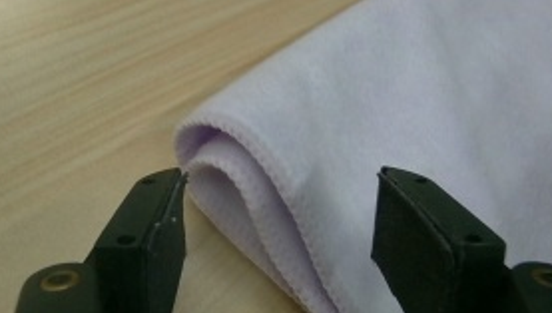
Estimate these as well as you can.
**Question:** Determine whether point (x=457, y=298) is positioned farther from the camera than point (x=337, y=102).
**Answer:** no

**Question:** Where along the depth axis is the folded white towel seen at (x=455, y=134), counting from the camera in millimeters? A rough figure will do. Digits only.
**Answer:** 182

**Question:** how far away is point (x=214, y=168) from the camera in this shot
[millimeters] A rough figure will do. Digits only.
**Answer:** 116

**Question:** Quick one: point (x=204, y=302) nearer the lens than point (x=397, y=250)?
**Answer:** no

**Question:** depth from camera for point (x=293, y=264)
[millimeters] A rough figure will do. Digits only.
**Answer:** 106

